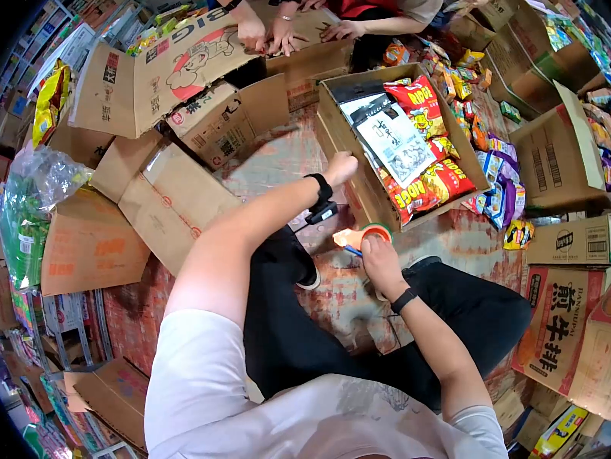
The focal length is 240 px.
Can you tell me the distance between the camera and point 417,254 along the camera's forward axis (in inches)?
33.70

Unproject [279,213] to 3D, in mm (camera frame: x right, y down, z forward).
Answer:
(-43, -27, 387)

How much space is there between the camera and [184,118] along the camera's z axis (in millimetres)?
581

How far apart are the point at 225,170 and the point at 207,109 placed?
0.336 meters

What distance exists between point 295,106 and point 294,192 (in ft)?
1.917

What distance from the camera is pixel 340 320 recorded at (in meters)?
0.842

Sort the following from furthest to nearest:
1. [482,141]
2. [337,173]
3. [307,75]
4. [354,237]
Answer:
[482,141], [307,75], [354,237], [337,173]

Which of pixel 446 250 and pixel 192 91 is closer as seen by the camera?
pixel 192 91

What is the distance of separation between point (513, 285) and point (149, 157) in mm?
1751

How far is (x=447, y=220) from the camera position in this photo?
85.9cm

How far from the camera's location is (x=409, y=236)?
86.4cm

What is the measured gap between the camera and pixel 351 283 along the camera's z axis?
85.3 cm

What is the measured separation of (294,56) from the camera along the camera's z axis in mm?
571

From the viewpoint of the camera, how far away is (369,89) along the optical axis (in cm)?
56.8

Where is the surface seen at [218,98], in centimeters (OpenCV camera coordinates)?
(-26.4, -38.9, 58.7)

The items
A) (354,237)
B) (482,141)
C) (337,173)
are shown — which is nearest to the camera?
(337,173)

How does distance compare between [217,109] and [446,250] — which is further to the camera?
[446,250]

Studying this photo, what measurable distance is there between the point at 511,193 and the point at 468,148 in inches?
23.47

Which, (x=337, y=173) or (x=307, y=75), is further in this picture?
(x=307, y=75)

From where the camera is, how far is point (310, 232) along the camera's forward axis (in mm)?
873

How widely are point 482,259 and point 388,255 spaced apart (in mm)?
705

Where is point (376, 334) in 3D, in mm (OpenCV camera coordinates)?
(282, 423, 844)

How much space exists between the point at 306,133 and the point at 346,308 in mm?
709
